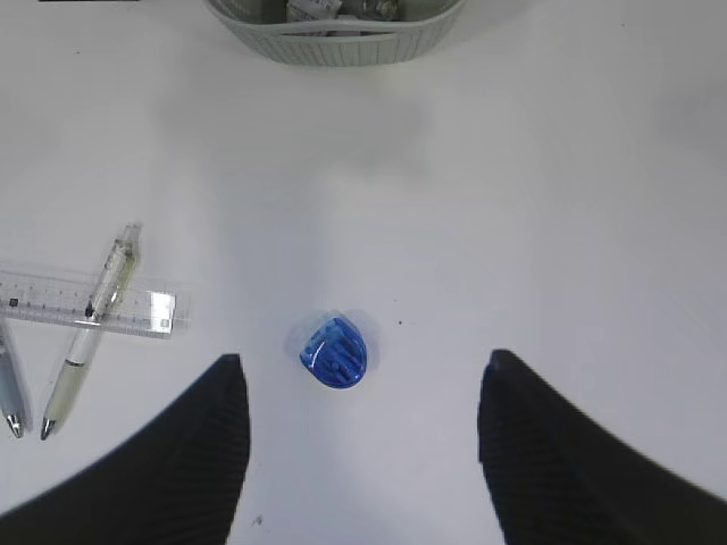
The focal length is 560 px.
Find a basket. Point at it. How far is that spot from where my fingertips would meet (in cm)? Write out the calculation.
Where the fingertips would meet: at (360, 368), depth ≈ 12.1 cm
Basket: at (400, 40), depth ≈ 29.5 cm
Forward = object depth − fingertip depth = 29.5 − 12.1 = 17.4 cm
Right of the fingertips ≈ 1.9 cm
Down from the fingertips ≈ -13.7 cm
Distance = √(forward² + right² + down²) = √(17.4² + 1.9² + (-13.7)²) = 22.2 cm
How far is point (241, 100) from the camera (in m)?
0.374
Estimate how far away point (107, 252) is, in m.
0.374
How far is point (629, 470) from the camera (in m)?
0.074
